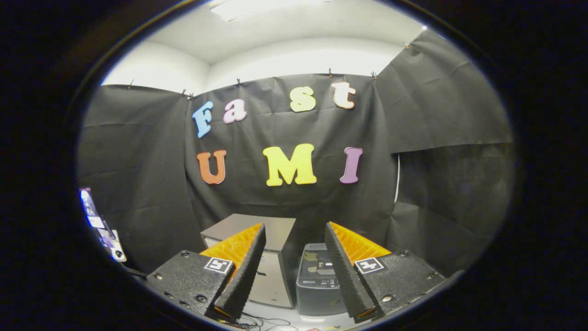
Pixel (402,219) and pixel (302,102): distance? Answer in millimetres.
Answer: Approx. 1203 millimetres
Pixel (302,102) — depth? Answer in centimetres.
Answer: Approx. 100.9 centimetres
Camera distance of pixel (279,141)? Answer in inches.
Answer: Approx. 40.3 inches
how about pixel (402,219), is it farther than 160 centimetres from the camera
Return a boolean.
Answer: False
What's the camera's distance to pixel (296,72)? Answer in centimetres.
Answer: Approx. 106.2 centimetres
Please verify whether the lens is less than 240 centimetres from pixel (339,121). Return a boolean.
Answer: True
